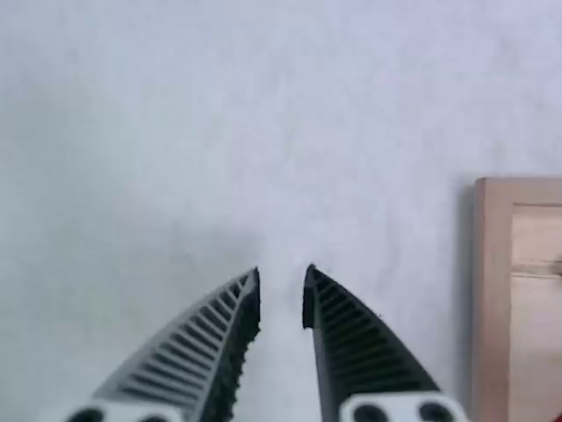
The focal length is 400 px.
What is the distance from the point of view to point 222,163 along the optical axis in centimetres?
16.4

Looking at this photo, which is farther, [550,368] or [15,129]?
[15,129]

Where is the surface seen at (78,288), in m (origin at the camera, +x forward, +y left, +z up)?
(0.167, 0.085, -0.033)

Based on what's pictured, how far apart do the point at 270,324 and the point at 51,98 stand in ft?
0.443

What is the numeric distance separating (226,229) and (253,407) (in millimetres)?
71

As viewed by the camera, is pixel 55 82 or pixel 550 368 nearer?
pixel 550 368

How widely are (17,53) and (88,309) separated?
0.386 ft

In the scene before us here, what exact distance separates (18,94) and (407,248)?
0.179 metres

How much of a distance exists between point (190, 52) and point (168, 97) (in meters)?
0.021

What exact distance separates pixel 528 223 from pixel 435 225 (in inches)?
1.28

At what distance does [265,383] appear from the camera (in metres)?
0.157

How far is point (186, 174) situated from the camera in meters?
0.165

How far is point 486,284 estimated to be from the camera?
14.9cm

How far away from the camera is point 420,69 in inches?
6.25

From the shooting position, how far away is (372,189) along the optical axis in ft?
0.520

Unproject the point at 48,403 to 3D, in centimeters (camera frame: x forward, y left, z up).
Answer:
(16.5, 9.7, -8.1)

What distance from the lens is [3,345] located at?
0.168 meters

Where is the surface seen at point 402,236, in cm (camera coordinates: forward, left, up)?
(15.7, -4.8, -1.1)

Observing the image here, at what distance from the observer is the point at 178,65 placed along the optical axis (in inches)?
6.62

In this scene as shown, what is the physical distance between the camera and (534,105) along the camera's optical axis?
0.154m

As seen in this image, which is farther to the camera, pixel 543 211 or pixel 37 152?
pixel 37 152
